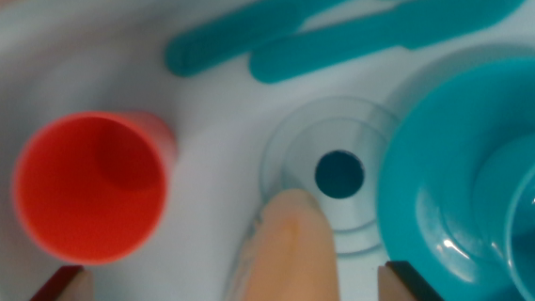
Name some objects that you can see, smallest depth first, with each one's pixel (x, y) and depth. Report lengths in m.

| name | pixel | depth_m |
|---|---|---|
| teal plastic cup | [503, 194] | 0.169 |
| red plastic cup | [88, 187] | 0.192 |
| teal plastic plate | [431, 166] | 0.198 |

